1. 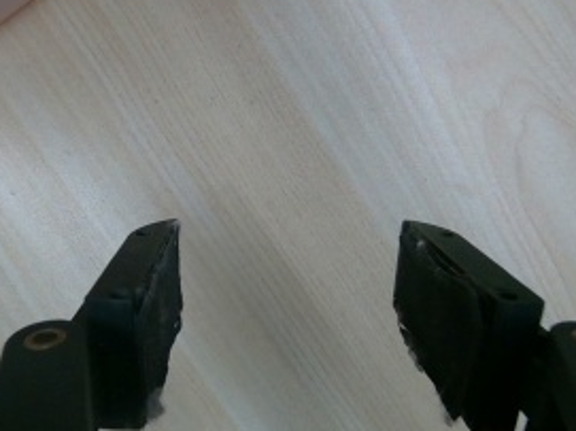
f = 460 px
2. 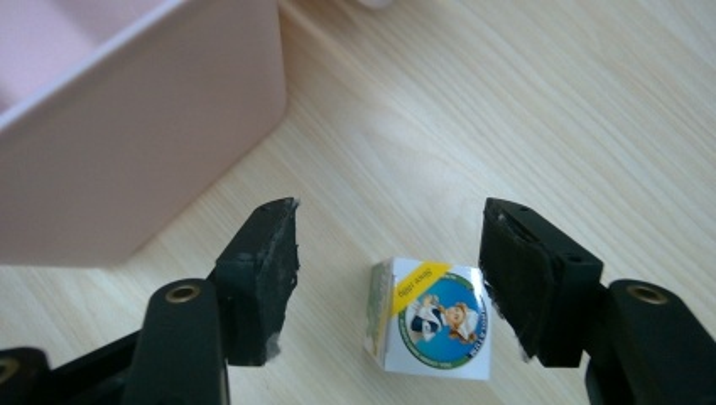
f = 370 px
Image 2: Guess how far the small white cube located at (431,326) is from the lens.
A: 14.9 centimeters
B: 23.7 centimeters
A
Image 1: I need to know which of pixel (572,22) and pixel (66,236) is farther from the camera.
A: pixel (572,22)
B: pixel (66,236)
A
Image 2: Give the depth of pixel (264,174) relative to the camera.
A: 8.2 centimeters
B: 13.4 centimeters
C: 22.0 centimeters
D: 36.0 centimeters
C
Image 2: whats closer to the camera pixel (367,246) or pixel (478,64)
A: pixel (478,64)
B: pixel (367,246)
B
